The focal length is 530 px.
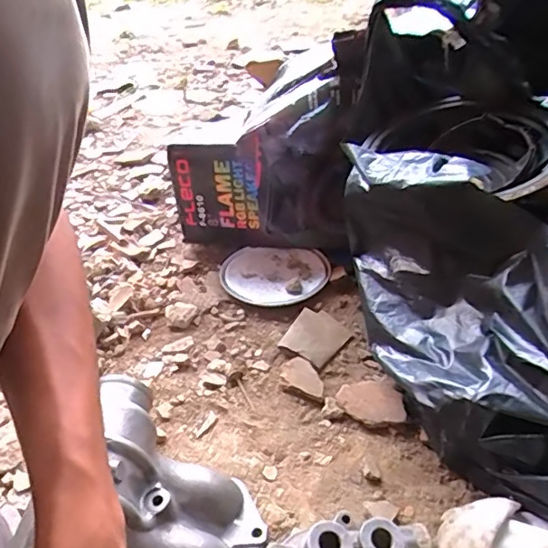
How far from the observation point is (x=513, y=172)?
1.916 ft

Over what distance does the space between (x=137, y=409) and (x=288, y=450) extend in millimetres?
156

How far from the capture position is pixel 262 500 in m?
0.454

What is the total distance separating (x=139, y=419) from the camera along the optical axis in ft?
1.341

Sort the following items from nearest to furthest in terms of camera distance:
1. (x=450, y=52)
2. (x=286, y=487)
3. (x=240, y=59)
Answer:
(x=286, y=487) → (x=450, y=52) → (x=240, y=59)

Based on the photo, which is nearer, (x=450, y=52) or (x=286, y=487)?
(x=286, y=487)

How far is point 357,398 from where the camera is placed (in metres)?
0.528

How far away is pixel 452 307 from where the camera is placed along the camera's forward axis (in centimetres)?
50.3

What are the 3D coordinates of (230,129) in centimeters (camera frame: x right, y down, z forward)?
(-9.2, -30.4, 112.0)

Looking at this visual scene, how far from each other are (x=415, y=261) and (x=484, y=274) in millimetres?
71

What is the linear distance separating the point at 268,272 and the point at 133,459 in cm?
35.2

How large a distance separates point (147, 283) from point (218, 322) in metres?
0.130

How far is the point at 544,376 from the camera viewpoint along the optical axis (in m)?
0.401

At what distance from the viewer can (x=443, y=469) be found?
47.6cm

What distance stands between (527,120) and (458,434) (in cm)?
35.5

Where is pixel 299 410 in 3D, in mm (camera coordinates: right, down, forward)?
(26, 137, 533)

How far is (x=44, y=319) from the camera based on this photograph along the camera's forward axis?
1.049ft

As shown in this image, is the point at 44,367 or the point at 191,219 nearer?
the point at 44,367

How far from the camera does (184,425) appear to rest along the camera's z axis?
1.710 ft

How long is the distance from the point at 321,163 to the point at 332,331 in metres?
0.247

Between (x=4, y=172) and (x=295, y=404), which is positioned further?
(x=295, y=404)

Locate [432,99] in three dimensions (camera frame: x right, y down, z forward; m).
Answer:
(0.188, -0.206, 0.630)

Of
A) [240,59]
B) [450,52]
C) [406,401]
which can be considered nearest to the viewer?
[406,401]
